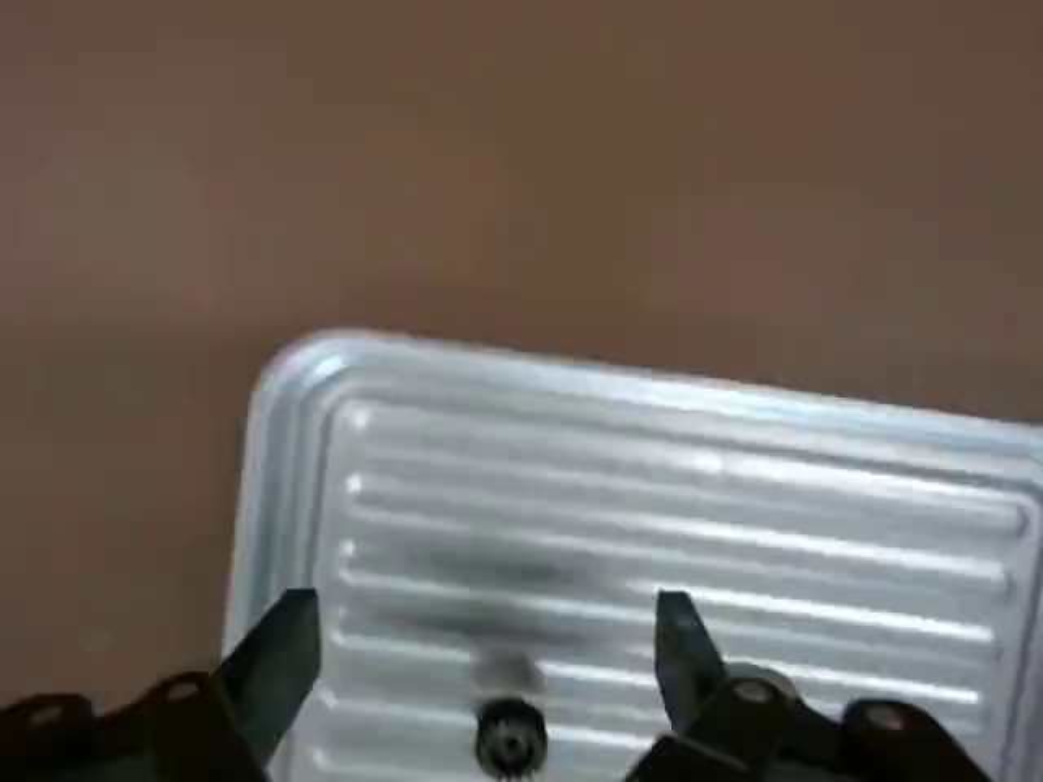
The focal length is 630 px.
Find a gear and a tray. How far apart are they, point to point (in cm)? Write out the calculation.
Gear: pixel (512, 729), depth ≈ 18.5 cm
Tray: pixel (486, 512), depth ≈ 19.3 cm
Offset across the image ≈ 6.3 cm
Depth offset = 19.3 - 18.5 = 0.8 cm
Distance = √(offset across the image² + depth offset²) = √(6.3² + 0.8²) = 6.4 cm
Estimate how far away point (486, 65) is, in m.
0.190
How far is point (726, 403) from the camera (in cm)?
18.3
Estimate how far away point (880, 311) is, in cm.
19.3
